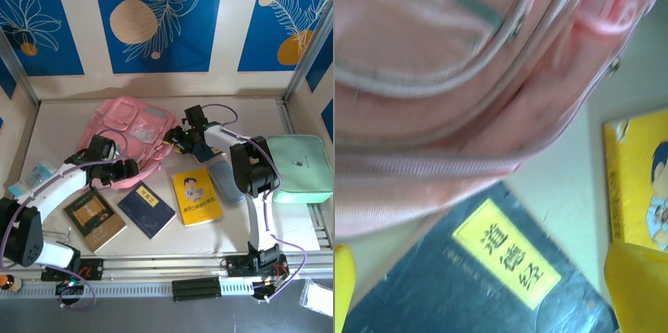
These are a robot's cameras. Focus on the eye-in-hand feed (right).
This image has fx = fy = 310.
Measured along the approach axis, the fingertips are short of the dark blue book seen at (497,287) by 71 millimetres.
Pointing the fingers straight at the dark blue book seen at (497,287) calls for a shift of 13 millimetres to the right and 99 millimetres down.
